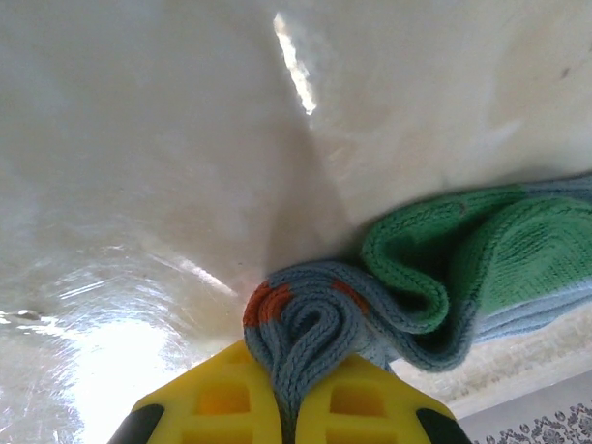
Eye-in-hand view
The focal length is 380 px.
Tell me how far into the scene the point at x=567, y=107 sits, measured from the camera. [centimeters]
6.8 cm.
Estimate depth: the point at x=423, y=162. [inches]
2.7 in.
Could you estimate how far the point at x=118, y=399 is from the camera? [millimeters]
117 mm.
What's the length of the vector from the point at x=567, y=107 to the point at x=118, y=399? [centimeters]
13.8 cm.
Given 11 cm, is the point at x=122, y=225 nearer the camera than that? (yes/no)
Yes.
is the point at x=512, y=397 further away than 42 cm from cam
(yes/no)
Yes.
